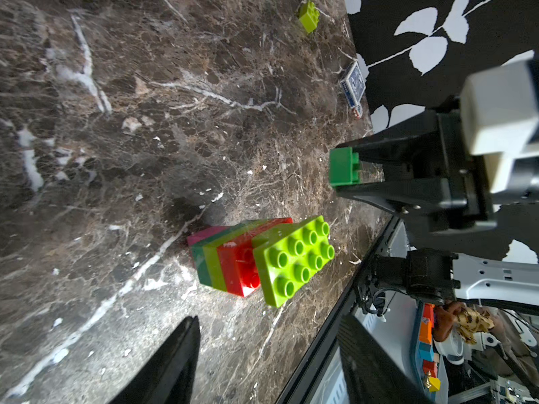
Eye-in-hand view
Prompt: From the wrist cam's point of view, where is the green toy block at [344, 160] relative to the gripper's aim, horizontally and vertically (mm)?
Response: 69 mm right / 24 mm up

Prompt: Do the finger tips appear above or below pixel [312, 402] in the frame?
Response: above

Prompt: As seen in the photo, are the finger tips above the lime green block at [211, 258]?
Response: no

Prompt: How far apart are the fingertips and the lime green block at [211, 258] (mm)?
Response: 77 mm

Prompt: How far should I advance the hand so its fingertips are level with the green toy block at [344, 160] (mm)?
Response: 128 mm

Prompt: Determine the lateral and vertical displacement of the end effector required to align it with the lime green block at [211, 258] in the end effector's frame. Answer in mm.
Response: 38 mm left / 23 mm down

